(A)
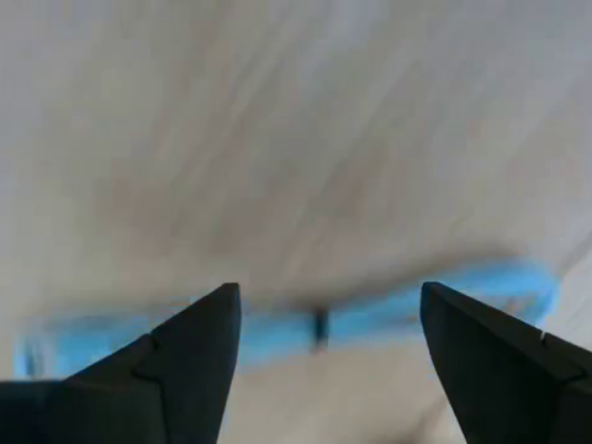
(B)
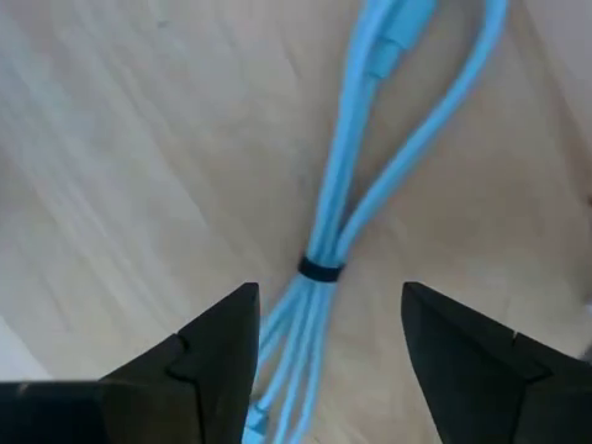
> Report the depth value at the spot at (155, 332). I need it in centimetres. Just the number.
13.7
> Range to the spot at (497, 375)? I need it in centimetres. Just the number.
6.5
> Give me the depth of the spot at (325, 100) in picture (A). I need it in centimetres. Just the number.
10.8
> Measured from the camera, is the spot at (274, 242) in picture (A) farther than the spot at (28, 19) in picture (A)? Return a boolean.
True
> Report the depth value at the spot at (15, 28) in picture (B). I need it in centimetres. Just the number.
10.7
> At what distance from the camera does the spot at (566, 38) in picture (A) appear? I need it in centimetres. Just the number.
11.2
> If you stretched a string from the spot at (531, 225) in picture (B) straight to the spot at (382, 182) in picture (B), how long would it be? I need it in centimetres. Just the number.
4.2
